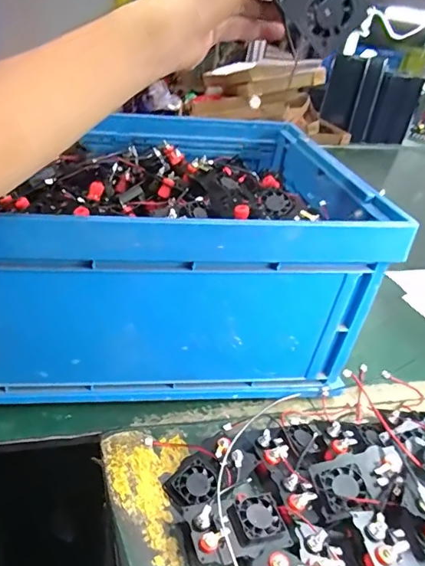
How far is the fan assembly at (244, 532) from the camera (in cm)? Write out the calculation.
Opposite edges: (191, 544), (281, 516)
Actual size ≈ 8.9 cm
Apparent size = √((281 - 191)² + (544 - 516)²) = 94 px
Focal length ≈ 470 px
Distance = focal length × actual size / apparent size = 470 × 8.9 / 94 = 44.5 cm
